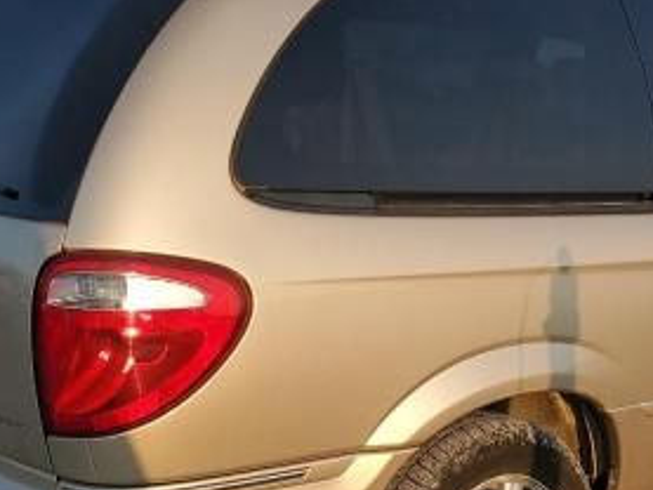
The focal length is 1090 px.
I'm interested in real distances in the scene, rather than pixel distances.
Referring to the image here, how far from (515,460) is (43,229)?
117 centimetres

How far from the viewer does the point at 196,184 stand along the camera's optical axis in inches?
83.7

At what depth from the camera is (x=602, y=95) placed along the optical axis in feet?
9.01

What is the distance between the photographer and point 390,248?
230cm

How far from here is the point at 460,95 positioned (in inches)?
99.4

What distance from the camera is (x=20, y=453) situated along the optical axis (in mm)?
2203

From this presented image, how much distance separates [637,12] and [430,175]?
2.95 feet

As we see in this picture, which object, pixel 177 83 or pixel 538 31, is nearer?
pixel 177 83

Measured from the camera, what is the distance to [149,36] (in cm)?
227

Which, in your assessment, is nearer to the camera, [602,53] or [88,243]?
[88,243]

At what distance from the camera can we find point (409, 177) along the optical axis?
2.40 metres

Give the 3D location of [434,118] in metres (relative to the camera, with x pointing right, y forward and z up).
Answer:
(0.24, 2.47, 0.28)

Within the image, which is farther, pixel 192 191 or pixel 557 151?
pixel 557 151

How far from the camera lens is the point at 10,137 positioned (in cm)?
238

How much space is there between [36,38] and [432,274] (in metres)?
1.01

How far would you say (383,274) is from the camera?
2.27 meters

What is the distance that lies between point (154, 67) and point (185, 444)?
0.73m

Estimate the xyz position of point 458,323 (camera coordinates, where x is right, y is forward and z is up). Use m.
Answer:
(0.29, 2.37, -0.17)

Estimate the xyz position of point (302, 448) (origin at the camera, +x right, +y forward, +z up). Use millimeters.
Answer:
(-48, 2204, -414)

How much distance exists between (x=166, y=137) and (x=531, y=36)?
102 centimetres

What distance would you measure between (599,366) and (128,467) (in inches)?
46.8
